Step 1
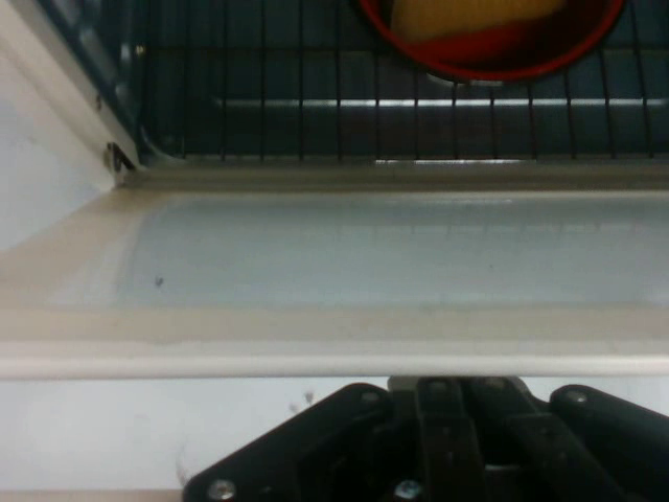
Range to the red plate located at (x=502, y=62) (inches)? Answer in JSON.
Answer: {"result_in": 14.9}
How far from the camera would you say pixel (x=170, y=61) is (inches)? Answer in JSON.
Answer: {"result_in": 14.9}
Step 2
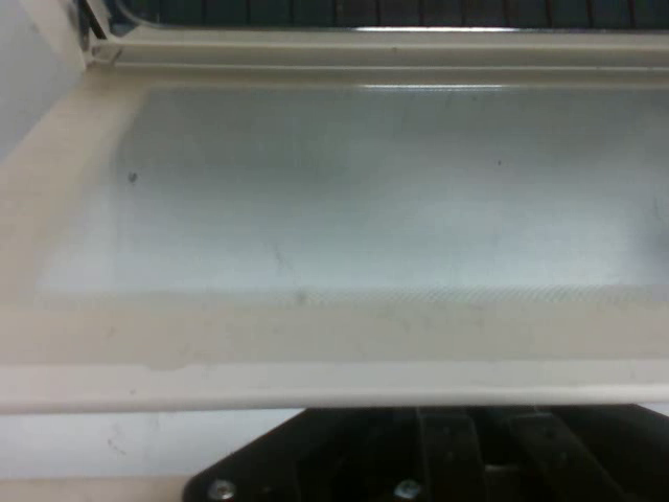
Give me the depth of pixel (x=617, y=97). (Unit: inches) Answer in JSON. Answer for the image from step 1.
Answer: {"result_in": 15.3}
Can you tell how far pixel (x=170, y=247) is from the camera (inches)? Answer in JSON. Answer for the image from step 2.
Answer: {"result_in": 13.8}
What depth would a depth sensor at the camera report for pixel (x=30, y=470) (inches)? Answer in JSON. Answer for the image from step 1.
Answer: {"result_in": 14.9}
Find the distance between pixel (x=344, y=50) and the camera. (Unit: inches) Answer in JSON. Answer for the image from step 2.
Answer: {"result_in": 13.4}
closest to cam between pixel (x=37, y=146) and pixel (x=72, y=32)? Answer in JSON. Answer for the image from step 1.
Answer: {"result": "pixel (x=72, y=32)"}
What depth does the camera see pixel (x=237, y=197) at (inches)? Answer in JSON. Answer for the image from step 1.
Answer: {"result_in": 14.7}
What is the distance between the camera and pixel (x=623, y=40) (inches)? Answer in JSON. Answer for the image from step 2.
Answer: {"result_in": 13.2}
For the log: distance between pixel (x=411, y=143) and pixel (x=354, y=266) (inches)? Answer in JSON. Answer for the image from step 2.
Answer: {"result_in": 3.2}
